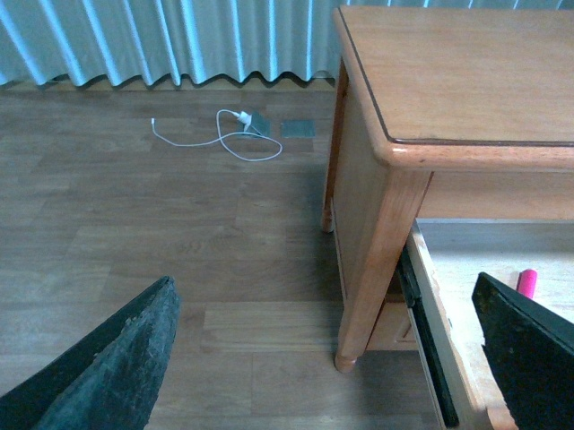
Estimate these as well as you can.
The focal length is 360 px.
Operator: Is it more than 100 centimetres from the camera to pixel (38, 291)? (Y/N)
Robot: N.
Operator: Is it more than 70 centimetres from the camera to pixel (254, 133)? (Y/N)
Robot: Y.
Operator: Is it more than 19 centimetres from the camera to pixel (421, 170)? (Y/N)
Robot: Y.
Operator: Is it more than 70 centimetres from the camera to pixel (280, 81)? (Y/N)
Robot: Y.
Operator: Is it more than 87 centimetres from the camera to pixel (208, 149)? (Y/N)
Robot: Y.
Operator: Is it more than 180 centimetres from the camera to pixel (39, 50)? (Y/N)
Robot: N.
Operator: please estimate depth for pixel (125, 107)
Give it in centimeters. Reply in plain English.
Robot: Estimated at 136 centimetres.
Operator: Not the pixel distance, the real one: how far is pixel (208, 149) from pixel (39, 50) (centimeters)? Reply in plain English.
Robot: That's roughly 84 centimetres.
